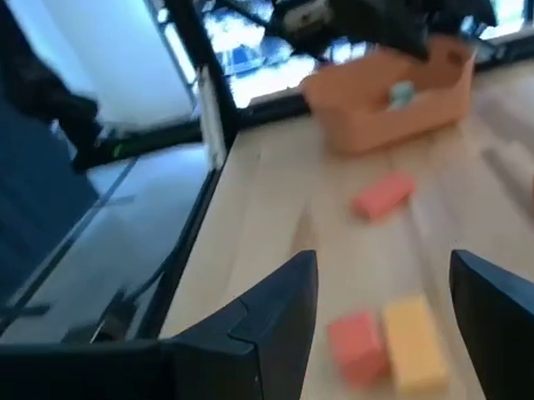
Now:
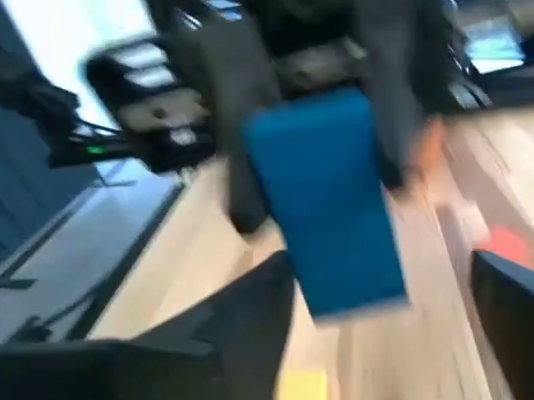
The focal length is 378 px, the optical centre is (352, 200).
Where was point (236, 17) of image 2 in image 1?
out of view
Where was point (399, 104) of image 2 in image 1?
moved
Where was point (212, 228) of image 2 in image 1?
[261, 201]
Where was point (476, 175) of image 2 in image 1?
[508, 119]
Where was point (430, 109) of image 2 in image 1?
moved
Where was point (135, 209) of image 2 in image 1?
[140, 225]
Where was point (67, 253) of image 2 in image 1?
[79, 276]
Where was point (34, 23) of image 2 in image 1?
hidden
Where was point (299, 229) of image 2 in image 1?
moved
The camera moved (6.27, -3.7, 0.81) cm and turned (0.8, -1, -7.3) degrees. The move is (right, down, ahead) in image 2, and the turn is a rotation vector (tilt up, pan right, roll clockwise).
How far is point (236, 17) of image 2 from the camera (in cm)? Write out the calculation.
In image 1: out of view, so can't triangulate
Estimated depth ≈ 13.4 cm
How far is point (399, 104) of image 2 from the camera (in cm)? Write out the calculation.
In image 1: it moved, so can't triangulate
Estimated depth ≈ 9.6 cm
